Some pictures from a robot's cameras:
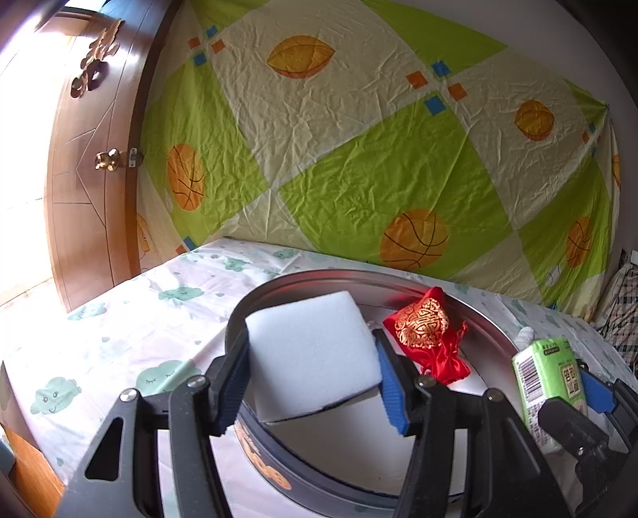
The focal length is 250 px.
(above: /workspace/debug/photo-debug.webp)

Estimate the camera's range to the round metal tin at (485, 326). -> The round metal tin at (485, 326) sits about 21.2 cm away.
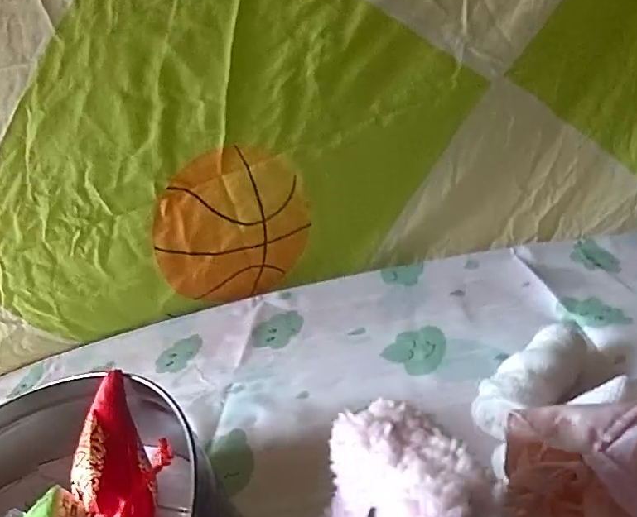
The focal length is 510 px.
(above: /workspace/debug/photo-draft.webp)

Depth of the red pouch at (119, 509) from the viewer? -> The red pouch at (119, 509) sits about 17.2 cm away.
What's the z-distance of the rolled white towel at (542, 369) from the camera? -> Estimated at 21.9 cm.
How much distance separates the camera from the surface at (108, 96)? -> Close to 40.1 cm.
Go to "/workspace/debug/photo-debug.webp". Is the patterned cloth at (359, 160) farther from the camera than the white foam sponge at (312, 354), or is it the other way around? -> The patterned cloth lies farther out.
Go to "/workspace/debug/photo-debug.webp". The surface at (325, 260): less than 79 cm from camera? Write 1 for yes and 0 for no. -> 1
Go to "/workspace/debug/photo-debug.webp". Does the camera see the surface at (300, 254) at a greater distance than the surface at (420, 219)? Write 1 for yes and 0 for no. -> 1
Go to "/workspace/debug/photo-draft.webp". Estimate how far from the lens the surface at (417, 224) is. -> Maybe 46.5 cm.
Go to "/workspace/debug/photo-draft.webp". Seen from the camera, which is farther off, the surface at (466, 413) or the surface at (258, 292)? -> The surface at (258, 292), by depth.
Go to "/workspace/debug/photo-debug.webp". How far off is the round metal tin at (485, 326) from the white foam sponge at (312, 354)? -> About 22.1 cm.
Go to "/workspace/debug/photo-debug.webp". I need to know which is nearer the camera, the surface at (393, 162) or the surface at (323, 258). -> The surface at (393, 162) is in front.
